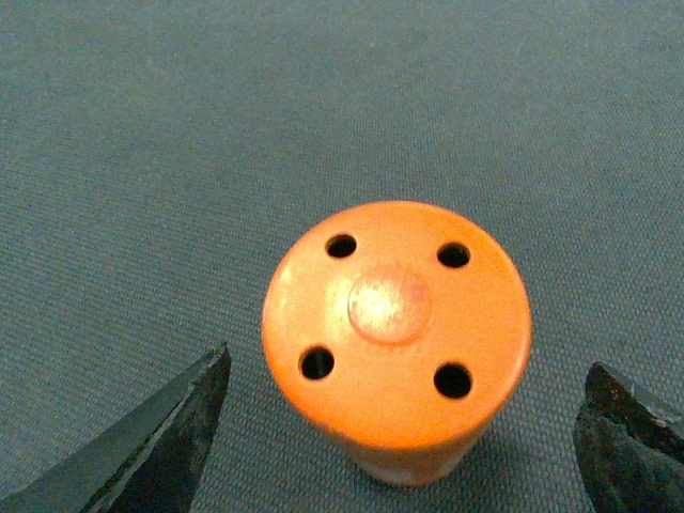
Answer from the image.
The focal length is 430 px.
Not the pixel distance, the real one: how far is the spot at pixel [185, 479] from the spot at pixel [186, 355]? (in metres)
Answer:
0.084m.
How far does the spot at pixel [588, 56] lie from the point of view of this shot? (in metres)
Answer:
0.237m.
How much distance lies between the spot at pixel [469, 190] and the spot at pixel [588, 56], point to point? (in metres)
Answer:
0.125m.
